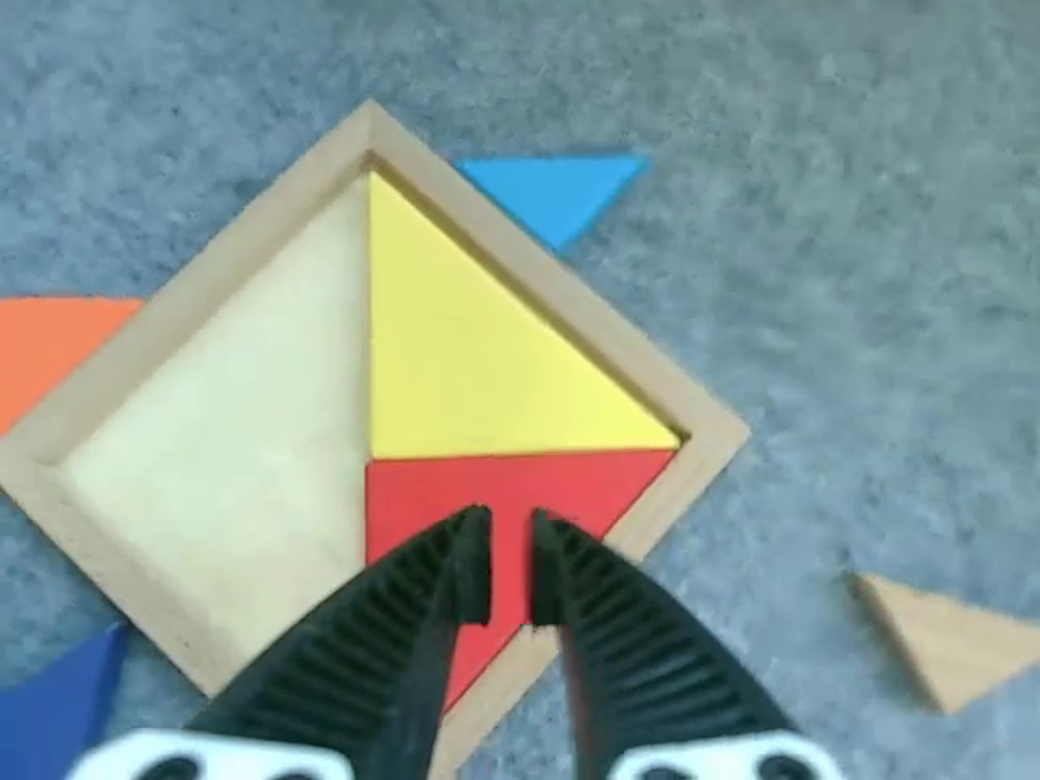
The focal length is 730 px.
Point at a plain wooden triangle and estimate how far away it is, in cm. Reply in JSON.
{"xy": [951, 642], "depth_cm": 15.6}
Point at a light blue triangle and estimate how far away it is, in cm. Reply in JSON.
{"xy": [553, 187], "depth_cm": 17.3}
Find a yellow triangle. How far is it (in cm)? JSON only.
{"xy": [470, 348], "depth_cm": 16.4}
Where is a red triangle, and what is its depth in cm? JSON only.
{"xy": [405, 496], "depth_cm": 15.8}
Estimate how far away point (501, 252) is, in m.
0.170
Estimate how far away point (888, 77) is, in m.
0.188
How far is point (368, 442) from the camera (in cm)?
16.5
